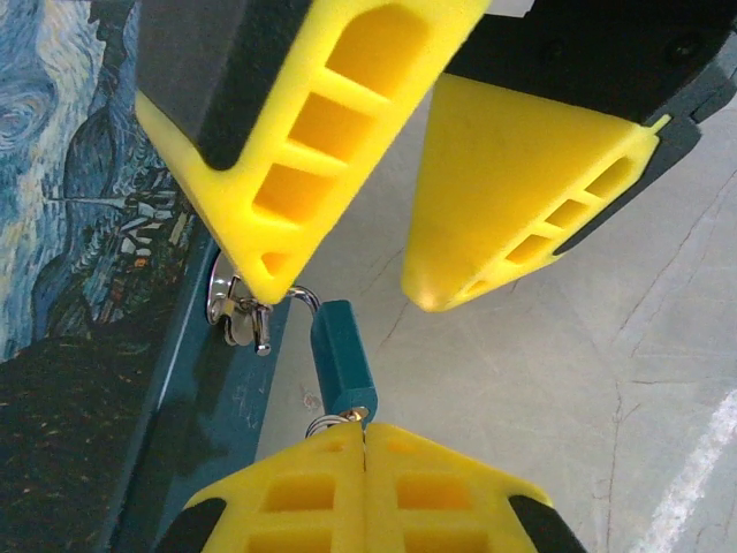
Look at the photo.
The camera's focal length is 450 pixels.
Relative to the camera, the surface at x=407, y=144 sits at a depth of 8 inches.
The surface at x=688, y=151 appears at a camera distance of 4 inches.
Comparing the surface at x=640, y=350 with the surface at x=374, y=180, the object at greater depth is the surface at x=374, y=180.
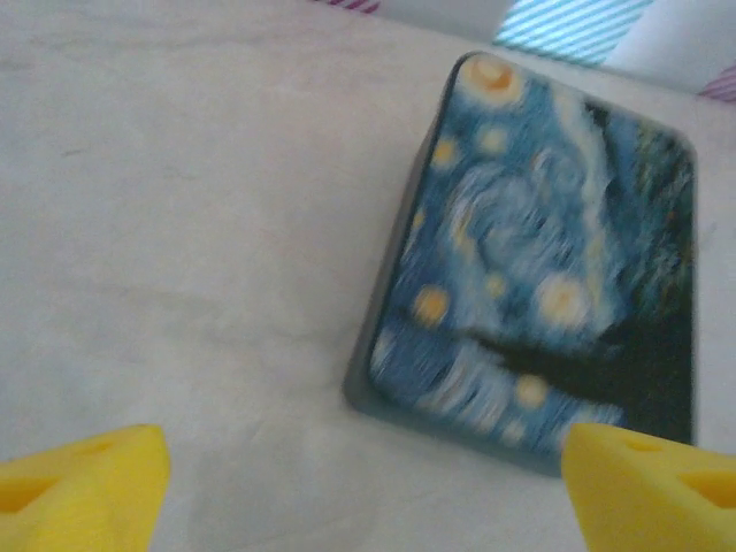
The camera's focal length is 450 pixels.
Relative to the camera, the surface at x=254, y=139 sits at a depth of 10 inches.
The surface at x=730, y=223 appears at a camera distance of 12 inches.
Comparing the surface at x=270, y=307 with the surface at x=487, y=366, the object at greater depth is the surface at x=270, y=307.
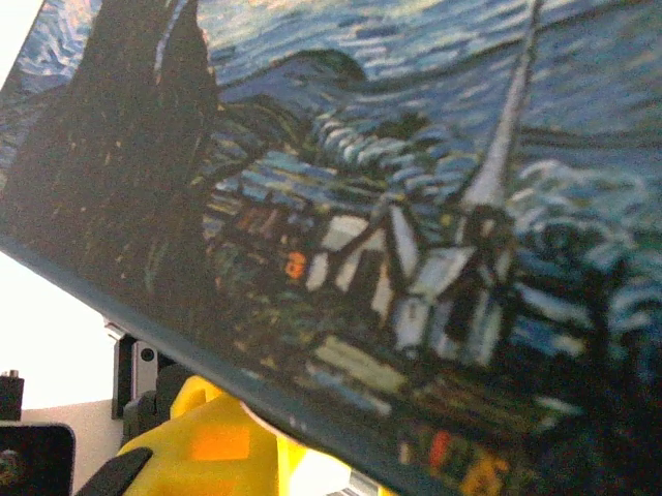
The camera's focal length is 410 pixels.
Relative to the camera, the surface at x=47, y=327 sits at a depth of 24 inches.
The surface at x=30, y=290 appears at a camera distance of 23 inches.
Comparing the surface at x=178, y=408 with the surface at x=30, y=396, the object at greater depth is the surface at x=30, y=396.
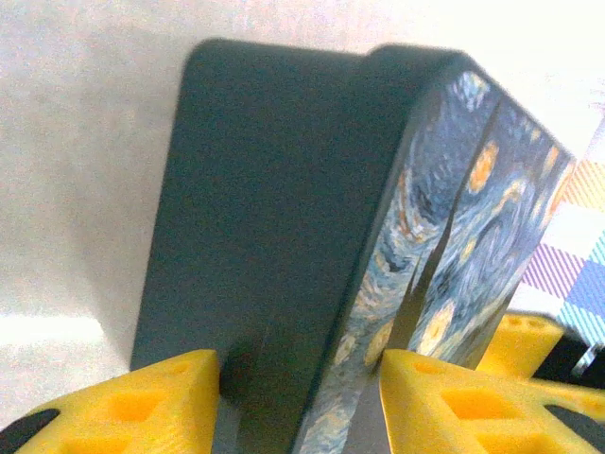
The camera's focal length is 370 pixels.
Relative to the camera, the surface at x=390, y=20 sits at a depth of 6 inches.
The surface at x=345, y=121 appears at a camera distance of 3 inches.
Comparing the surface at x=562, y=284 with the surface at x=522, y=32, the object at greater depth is the surface at x=562, y=284.
